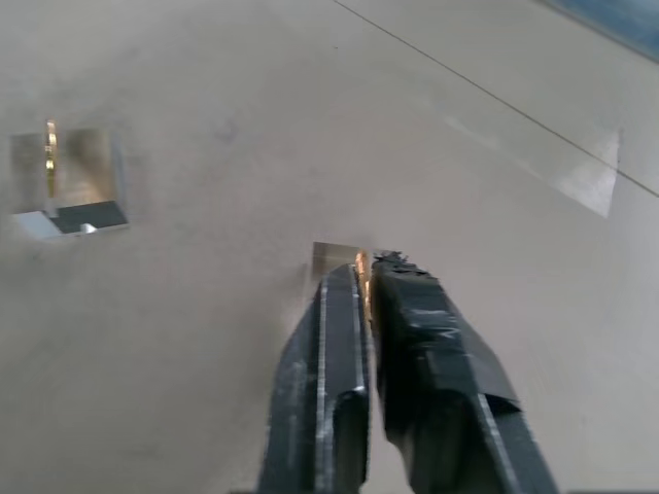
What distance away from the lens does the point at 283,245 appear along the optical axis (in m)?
0.157

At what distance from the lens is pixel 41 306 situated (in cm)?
13.2

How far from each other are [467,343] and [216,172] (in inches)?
5.13

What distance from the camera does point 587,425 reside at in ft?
0.473

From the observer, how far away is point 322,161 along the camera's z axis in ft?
0.592

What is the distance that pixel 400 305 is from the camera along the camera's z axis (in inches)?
2.86

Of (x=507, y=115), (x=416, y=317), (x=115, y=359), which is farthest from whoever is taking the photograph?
(x=507, y=115)

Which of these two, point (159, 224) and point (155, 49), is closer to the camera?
point (159, 224)

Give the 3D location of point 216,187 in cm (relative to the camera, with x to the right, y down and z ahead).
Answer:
(-4.3, -2.3, 16.4)

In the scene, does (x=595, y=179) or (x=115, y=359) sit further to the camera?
(x=595, y=179)

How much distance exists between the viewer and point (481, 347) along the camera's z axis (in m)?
0.068

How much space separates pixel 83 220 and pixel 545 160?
21.3 centimetres

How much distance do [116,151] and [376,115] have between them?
0.118 metres

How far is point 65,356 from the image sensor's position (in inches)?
4.97

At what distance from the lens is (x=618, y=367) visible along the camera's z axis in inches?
6.18

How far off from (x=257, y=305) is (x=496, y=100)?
174mm

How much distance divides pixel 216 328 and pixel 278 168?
7.4 centimetres

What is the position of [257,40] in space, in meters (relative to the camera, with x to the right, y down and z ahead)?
(-0.034, -0.105, 0.208)

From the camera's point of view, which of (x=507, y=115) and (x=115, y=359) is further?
(x=507, y=115)

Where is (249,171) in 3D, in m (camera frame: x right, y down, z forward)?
(-0.031, -0.031, 0.171)

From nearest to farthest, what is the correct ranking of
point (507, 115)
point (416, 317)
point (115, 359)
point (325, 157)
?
point (416, 317) → point (115, 359) → point (325, 157) → point (507, 115)

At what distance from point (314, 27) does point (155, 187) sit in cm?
13.0

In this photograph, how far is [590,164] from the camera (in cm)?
21.2
